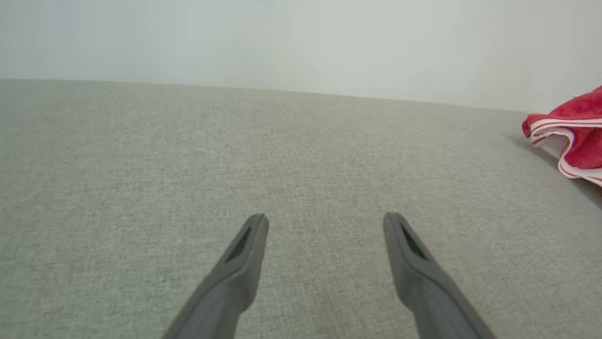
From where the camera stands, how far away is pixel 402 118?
328mm

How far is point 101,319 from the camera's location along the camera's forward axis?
0.115 meters

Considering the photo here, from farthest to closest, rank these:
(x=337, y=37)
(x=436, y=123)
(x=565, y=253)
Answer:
(x=337, y=37), (x=436, y=123), (x=565, y=253)

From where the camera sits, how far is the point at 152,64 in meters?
0.474

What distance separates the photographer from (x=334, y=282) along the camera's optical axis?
5.56 inches

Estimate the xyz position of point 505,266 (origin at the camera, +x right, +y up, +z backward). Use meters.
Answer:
(0.124, -0.059, -0.167)

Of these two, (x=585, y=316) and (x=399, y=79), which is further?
(x=399, y=79)

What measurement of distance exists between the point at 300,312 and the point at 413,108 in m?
0.323

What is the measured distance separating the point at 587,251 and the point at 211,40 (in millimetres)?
521

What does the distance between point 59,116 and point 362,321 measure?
263 mm

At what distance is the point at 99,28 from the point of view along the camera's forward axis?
43.1 centimetres

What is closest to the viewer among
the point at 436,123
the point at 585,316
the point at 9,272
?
the point at 9,272

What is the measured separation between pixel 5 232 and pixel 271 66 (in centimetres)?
44.4

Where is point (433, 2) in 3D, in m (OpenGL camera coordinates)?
(0.239, 0.304, -0.515)

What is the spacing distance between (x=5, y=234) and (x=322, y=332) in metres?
0.157

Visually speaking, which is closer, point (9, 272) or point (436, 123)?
point (9, 272)

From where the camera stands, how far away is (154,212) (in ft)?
0.528

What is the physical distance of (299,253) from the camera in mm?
152

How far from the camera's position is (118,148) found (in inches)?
8.00

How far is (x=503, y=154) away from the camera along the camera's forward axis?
288 mm

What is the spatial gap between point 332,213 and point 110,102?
0.729ft

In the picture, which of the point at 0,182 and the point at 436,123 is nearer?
the point at 0,182

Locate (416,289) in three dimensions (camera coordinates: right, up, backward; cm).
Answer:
(2.9, -3.1, -7.2)
